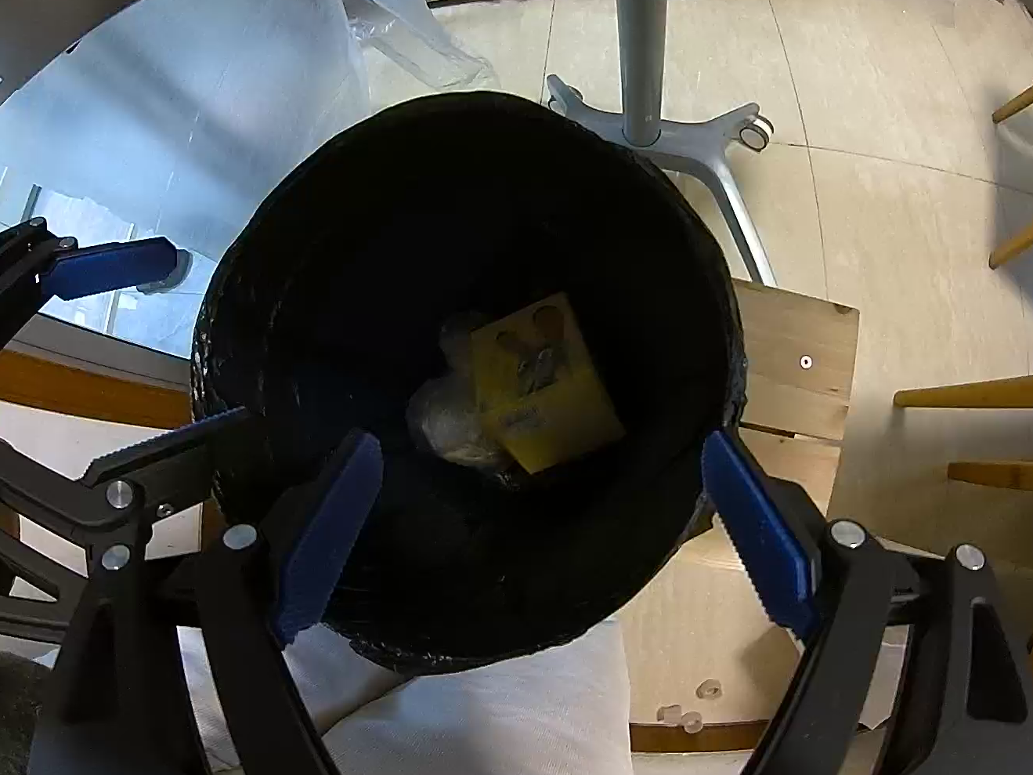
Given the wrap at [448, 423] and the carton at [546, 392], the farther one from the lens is the wrap.
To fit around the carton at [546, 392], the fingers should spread 0.08 m.
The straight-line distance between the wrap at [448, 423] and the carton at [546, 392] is 0.09 m.
